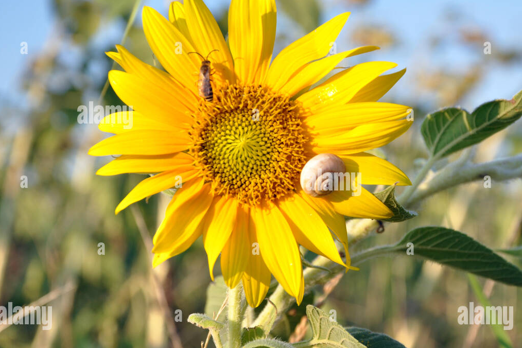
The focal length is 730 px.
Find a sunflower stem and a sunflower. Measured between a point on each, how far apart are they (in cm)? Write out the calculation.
Sunflower stem: at (233, 344), depth: about 23.9 cm
Sunflower: at (250, 137), depth: about 25.6 cm
Difference across the image: about 7.0 cm
Depth difference = 25.6 - 23.9 = 1.7 cm
Total distance = sqrt(difference across the image^2 + depth difference^2) = sqrt(7.0^2 + 1.7^2) = 7.2 cm
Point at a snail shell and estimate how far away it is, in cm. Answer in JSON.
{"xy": [320, 174], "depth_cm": 23.1}
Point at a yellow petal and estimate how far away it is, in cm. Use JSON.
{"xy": [245, 27], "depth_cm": 24.8}
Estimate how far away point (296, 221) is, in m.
0.247
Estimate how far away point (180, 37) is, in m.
0.246
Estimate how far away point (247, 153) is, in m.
0.253
